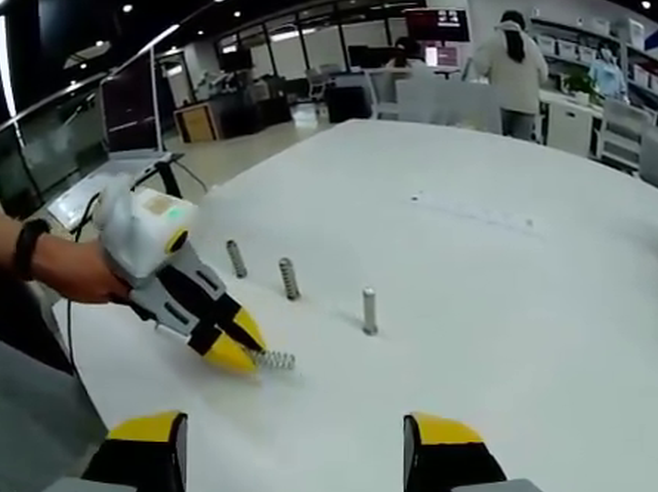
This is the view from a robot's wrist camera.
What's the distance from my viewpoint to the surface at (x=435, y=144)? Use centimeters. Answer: Estimated at 84 centimeters.
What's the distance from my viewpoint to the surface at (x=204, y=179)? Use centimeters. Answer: Estimated at 334 centimeters.
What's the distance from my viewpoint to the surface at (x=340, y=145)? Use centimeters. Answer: Estimated at 90 centimeters.
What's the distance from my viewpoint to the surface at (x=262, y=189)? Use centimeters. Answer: Estimated at 70 centimeters.
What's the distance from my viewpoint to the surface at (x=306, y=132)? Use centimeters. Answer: Estimated at 434 centimeters.
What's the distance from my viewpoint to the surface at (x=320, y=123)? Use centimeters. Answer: Estimated at 473 centimeters.
